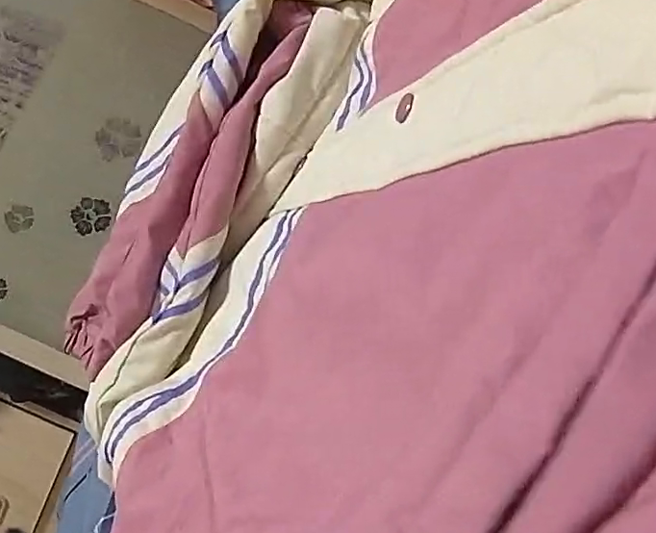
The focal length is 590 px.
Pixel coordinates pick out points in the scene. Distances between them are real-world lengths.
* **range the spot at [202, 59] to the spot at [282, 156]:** 13.0 centimeters
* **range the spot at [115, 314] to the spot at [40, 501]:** 93.0 centimeters
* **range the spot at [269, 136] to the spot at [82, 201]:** 81.3 centimeters
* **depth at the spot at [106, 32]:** 109.9 centimeters
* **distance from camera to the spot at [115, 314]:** 38.4 centimeters
